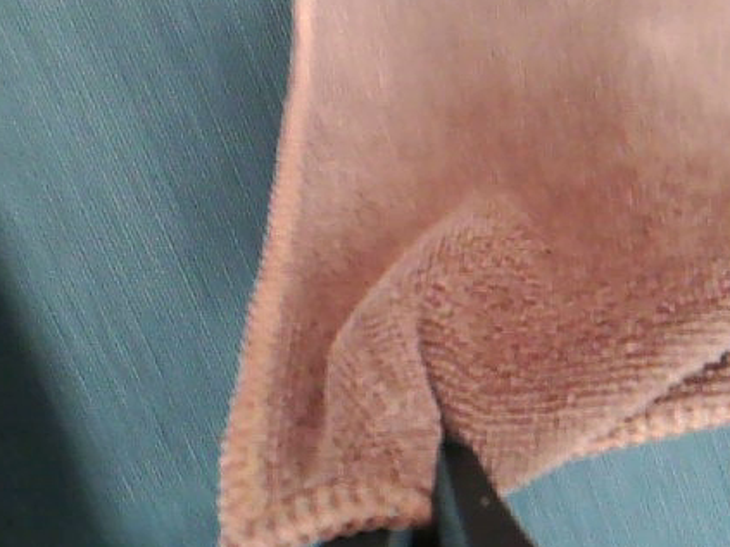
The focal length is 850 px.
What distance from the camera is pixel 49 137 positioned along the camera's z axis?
0.767 ft

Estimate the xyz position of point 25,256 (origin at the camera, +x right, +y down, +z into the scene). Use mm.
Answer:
(-93, -5, 241)

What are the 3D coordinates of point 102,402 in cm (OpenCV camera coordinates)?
(-7.5, 3.7, 25.0)

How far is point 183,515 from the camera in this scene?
25.8 centimetres

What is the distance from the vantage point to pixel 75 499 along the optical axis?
25.7 cm

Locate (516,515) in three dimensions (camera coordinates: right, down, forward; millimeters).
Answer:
(46, 73, 253)

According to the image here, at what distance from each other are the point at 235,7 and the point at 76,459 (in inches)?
5.36

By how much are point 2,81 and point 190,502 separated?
0.421 ft

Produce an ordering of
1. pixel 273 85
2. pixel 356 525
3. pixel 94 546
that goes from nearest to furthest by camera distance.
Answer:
pixel 356 525 → pixel 273 85 → pixel 94 546

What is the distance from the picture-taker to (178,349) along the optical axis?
0.25 m

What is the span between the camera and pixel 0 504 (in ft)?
0.85

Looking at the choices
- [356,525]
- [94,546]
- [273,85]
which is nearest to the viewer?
[356,525]

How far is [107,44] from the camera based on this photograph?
0.23 m

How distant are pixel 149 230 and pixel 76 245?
0.02 meters

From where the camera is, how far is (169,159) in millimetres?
234

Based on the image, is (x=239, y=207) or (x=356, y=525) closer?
(x=356, y=525)

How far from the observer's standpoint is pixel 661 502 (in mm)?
251

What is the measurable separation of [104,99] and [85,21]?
0.02 meters

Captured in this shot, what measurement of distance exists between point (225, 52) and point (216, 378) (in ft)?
0.30

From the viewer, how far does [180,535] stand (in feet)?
0.85

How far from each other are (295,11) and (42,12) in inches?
2.62

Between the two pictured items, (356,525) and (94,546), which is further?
(94,546)
